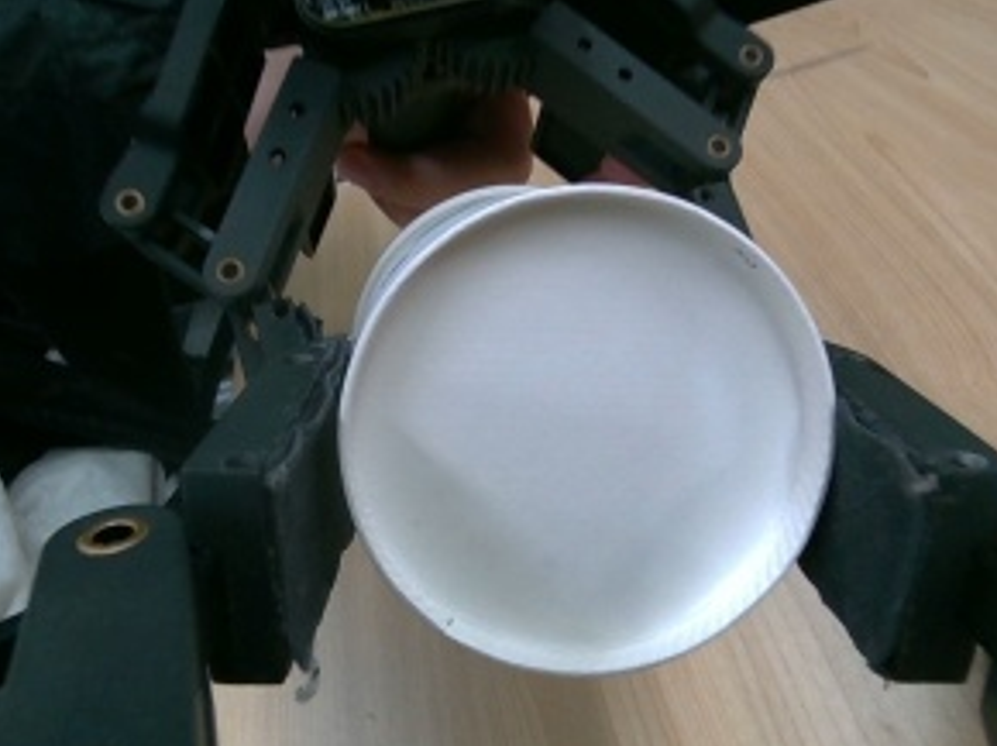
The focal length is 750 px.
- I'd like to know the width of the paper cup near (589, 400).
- About 5.4 cm.
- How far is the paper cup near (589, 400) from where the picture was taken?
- About 8.3 cm.
